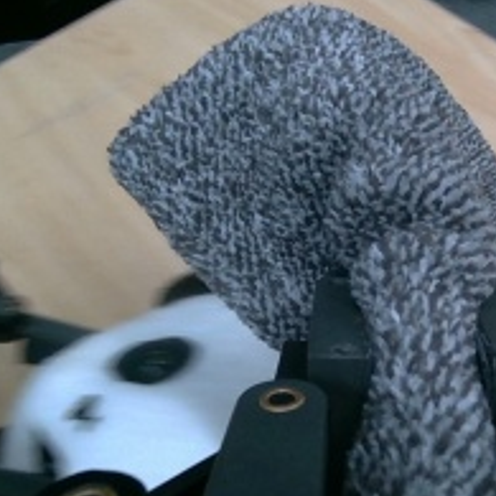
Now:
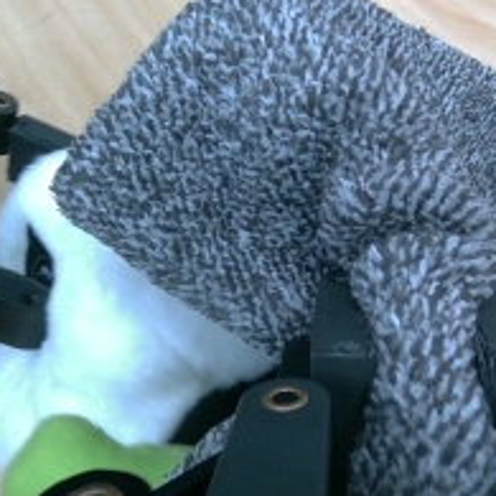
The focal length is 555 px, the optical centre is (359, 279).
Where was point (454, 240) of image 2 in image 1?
moved
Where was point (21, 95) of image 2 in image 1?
[8, 257]
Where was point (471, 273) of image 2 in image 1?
moved
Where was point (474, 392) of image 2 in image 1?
moved
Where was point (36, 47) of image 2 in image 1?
[18, 210]
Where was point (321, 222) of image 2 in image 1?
moved
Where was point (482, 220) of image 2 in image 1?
moved
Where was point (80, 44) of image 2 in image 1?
[57, 205]
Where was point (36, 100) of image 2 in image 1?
[22, 260]
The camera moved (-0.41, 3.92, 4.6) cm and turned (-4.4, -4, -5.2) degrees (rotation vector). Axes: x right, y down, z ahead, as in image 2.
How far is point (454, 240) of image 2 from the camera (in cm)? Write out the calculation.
Same point in image 1: it moved, so can't triangulate
Estimated depth ≈ 8.9 cm
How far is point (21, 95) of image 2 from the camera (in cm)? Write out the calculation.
Same point in image 1: (8, 257)
Lens distortion: small
Corrected for the turn = (8, 257) rotated by (4.4, 4, 5.2) degrees = (63, 187)
Parallax in y = 187 − 95 = 92 px
Pixels from centre = 187 − 279 = -92 px
Depth = (focal length × move down − pixels from centre × move ahead) ÷ parallax = (555 × 3.92 − (-92) × 4.6) ÷ 92 = (2175.6 − (-423.2)) ÷ 92 = 2598.8 ÷ 92 = 28.2 cm
